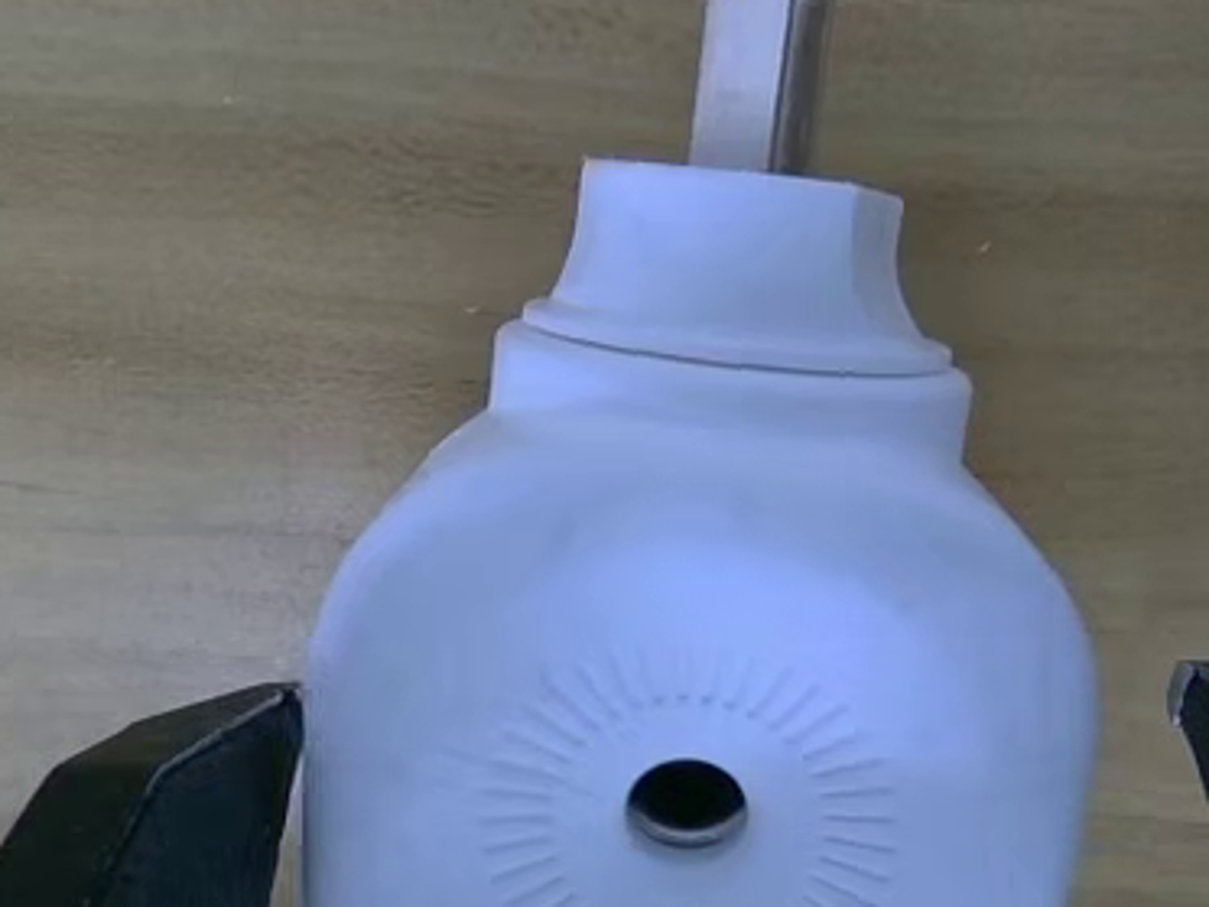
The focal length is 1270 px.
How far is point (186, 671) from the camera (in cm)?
12.6
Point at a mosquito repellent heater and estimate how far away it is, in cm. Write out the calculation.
Position in the image: (706, 863)
Edge pixels: (388, 508), (1066, 588)
Span in the image = sqrt((1066 - 388)**2 + (588 - 508)**2) = 683 px
Real span ~ 4.8 cm
Depth = focal length * real span / span in the image = 1270 * 4.8 / 683 = 8.9 cm
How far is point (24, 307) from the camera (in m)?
0.115
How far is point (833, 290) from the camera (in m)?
0.086
